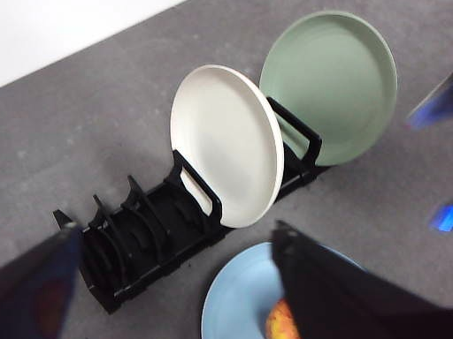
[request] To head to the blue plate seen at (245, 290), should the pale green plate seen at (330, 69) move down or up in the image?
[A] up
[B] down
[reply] B
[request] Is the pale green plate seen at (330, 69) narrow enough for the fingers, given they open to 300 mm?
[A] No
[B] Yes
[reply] B
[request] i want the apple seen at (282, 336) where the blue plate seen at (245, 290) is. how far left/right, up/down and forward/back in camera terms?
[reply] left: 19 mm, then up: 12 mm, then forward: 94 mm
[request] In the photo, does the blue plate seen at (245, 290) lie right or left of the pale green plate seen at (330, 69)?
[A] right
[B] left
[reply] B
